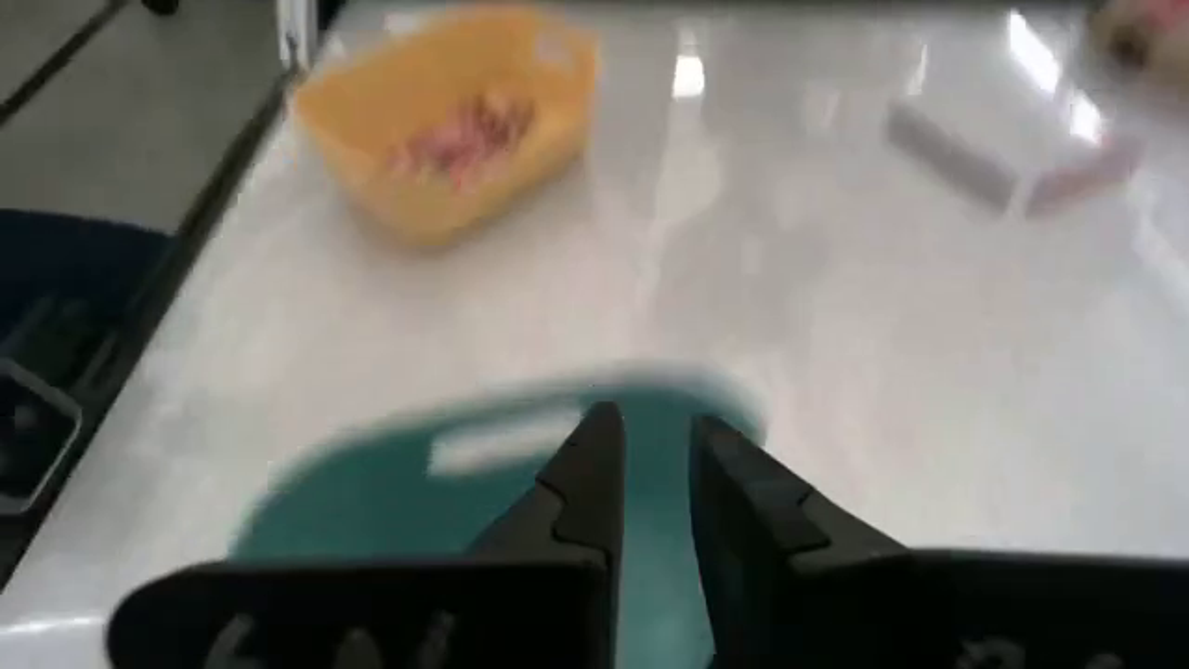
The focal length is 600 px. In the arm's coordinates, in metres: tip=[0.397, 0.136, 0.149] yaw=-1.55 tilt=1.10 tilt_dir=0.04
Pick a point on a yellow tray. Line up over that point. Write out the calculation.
Yellow tray: pixel (506, 49)
Where the gripper would land: (644, 642)
Offset right in the picture ≈ -0.070 m
Offset up in the picture ≈ 0.329 m
Picture right, in the arm's axes = (cos(yaw), sin(yaw)) = (cos(-1.55), sin(-1.55)) = (0.021, -1.000)
Picture up, in the arm's axes = (-sin(yaw), cos(yaw)) = (1.000, 0.021)
Move = offset right × picture right + offset up × picture up = -0.070 × (0.021, -1.000) + 0.329 × (1.000, 0.021) = (0.328, 0.077) m
New position = tip + move = (0.397, 0.136) + (0.328, 0.077) = (0.725, 0.213) m
Length of the move = √(0.328² + 0.077²) = 0.337 m
Lined up to begin with (within 0.02 m)? 0.337 ≥ 0.02, so no
